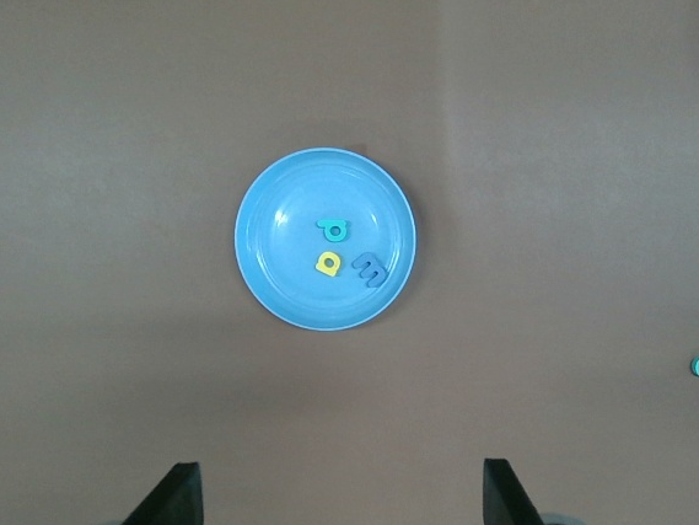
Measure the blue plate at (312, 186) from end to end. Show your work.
Physical size: about 19.6 cm
Edges: (325, 149), (325, 330)
Apparent size = 330 - 149 = 181 px
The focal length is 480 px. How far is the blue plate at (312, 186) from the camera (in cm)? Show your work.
Depth = focal length * physical size / apparent size = 480 * 19.6 / 181 = 52.0 cm
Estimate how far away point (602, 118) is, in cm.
51.3
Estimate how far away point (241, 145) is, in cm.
53.2
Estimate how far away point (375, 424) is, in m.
0.563
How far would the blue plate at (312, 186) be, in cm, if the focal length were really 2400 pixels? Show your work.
Depth = focal length * physical size / apparent size = 2400 * 19.6 / 181 = 259.9 cm
